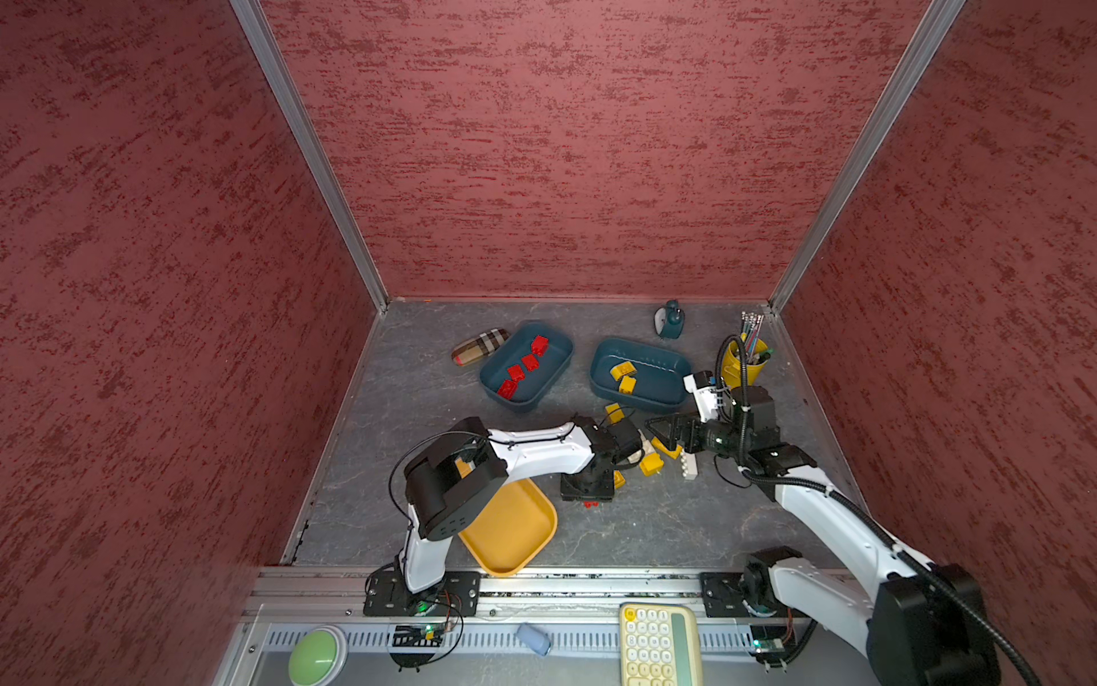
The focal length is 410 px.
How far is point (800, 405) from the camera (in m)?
1.04
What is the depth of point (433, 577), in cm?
62.7
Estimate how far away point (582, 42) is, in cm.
76.3
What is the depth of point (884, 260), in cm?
87.8
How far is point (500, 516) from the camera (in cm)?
84.0
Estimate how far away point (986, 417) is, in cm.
66.2
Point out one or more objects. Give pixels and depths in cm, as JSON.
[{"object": "red lego long", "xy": [508, 387], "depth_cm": 101.9}, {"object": "red lego", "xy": [540, 345], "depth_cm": 110.7}, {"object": "yellow lego", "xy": [626, 369], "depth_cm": 107.5}, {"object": "cream green calculator", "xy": [660, 644], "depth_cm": 68.7}, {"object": "white lego", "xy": [688, 461], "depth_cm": 90.6}, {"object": "green push button", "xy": [320, 649], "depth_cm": 68.5}]
